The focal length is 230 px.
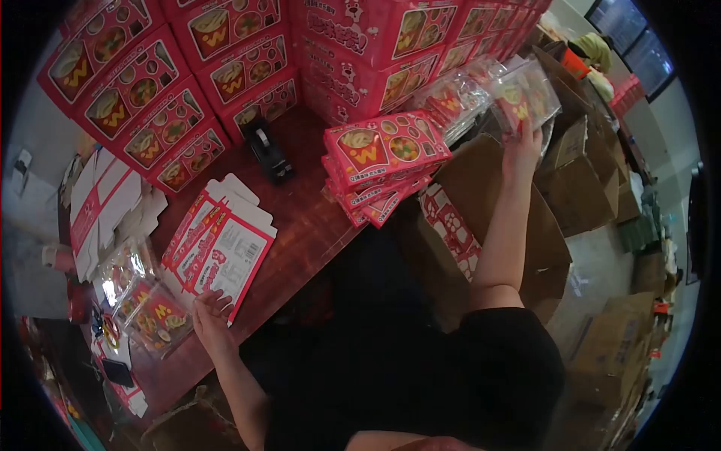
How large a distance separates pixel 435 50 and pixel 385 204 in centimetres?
33.2

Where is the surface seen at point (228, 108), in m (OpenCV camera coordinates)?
(-0.269, -0.237, 0.395)

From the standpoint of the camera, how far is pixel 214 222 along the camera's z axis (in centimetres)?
44.0

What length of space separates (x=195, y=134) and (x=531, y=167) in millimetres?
647

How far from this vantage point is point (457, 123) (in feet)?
1.462

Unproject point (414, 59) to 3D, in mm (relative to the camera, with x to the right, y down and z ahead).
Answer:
(104, -278, 321)

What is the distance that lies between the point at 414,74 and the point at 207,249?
559mm

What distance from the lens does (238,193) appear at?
0.472 meters

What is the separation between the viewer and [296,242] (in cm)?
45.7

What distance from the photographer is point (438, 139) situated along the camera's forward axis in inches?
15.62

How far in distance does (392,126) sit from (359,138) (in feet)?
0.242

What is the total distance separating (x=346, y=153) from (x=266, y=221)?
22.2 centimetres

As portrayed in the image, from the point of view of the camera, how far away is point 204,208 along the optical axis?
44.6 centimetres

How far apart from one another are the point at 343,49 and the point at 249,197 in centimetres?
35.7

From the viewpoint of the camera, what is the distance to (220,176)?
0.491 m

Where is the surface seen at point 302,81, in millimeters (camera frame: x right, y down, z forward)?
(-127, -336, 475)

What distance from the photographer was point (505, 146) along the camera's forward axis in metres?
0.336

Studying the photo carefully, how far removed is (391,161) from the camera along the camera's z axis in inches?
14.72
